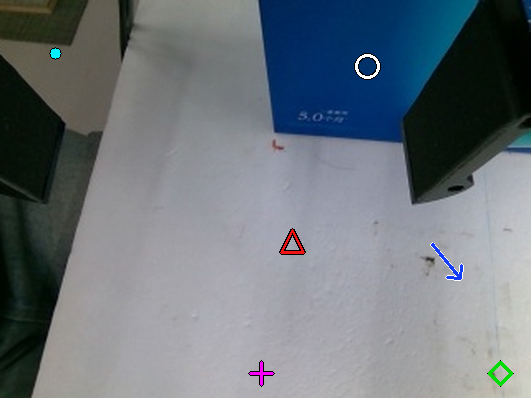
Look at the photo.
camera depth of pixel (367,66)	19.6 cm
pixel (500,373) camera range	21.8 cm
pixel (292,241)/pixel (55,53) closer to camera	Pixel (292,241)
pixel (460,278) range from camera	23.7 cm
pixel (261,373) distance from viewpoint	23.1 cm
